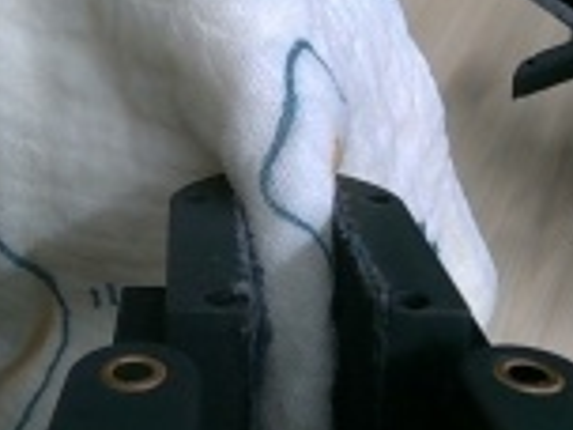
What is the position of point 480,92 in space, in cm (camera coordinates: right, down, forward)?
(11.0, -7.1, 48.0)

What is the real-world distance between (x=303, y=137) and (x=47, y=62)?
34 millimetres

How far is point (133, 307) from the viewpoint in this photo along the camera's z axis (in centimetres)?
8.6

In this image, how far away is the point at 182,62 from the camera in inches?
3.81

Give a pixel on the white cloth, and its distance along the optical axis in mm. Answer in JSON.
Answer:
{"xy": [107, 62], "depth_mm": 101}

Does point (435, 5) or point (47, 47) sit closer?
point (47, 47)

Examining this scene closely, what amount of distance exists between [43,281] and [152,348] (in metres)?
0.050

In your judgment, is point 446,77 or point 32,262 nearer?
point 32,262

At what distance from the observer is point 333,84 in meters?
0.101

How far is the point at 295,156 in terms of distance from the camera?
0.095 meters

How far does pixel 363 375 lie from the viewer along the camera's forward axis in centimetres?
8.1

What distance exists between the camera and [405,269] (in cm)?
8.3

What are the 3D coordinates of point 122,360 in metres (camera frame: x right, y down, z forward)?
(-0.014, 0.012, 0.070)

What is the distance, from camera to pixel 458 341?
77 millimetres

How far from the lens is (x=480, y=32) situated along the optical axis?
50.9 cm

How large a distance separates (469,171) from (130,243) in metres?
0.355

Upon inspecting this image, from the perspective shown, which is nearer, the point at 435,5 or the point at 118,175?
the point at 118,175

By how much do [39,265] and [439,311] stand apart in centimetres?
6.2
